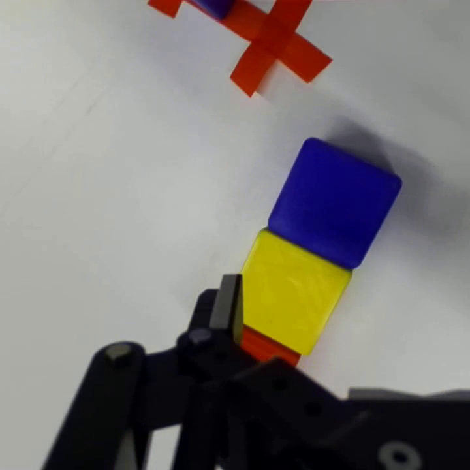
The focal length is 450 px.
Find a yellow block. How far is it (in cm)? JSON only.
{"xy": [295, 282], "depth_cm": 21.8}
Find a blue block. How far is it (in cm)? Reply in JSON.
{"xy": [338, 194], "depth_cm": 20.7}
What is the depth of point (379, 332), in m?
0.264
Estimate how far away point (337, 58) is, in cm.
24.4
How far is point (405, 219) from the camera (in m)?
0.251
